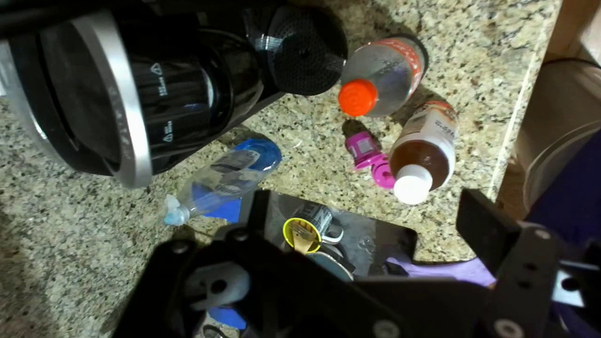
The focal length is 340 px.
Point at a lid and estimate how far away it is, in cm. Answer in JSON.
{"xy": [358, 95], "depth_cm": 28.5}
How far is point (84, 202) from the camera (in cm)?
57.2
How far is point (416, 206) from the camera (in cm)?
55.5
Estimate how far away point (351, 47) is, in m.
0.494
